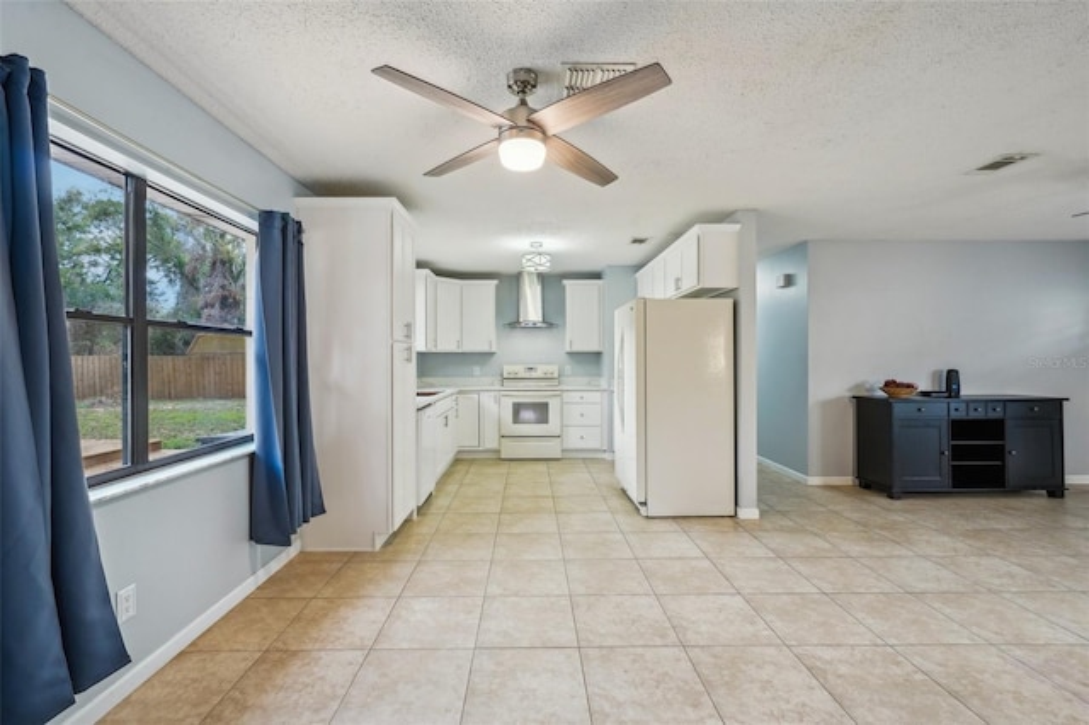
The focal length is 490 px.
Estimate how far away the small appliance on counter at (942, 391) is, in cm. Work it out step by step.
Endpoints: (919, 392), (960, 391)
Real size ≈ 40.2 cm
Size in the image = √((960 − 919)² + (392 − 391)²) = 41 px
Distance = focal length × real size / size in the image = 490 × 40.2 / 41 = 480.4 cm
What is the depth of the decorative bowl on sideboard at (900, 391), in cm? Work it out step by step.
Endpoints: (882, 391), (918, 391)
Real size ≈ 33.3 cm
Size in the image = 918 − 882 = 36 px
Distance = focal length × real size / size in the image = 490 × 33.3 / 36 = 453.2 cm
